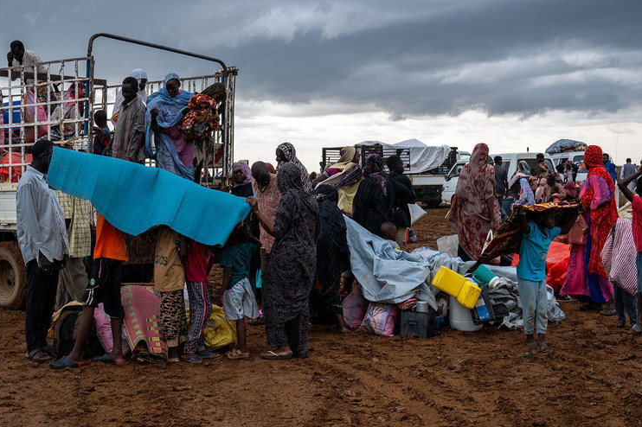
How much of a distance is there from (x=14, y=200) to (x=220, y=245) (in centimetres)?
354

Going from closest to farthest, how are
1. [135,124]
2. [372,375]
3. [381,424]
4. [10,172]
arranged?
[381,424] < [372,375] < [135,124] < [10,172]

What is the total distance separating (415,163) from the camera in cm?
3132

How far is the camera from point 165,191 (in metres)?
5.98

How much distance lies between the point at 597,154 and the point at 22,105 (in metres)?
6.35

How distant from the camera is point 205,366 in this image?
6.20m

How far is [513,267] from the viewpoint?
8331 millimetres

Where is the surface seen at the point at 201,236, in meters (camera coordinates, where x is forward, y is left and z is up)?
(5.98, 0.98, -0.19)

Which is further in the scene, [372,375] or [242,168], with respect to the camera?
[242,168]

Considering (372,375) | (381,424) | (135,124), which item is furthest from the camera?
(135,124)

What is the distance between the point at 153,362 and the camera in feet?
20.5

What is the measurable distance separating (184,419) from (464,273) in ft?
12.7

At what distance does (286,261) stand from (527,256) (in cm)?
216

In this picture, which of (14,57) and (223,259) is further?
(14,57)

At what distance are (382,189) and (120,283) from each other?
3.65 meters

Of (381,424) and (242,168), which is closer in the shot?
(381,424)

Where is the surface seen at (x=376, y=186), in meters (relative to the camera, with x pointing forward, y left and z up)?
(8.71, -0.67, 0.32)

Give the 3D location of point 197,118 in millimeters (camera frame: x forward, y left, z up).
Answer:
(7329, 1233, 948)

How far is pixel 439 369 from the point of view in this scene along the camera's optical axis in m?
6.19

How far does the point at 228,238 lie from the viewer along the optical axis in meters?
6.30

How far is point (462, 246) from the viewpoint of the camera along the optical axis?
9.83 meters

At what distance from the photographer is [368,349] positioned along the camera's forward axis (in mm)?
6956

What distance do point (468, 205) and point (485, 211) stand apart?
0.78 ft
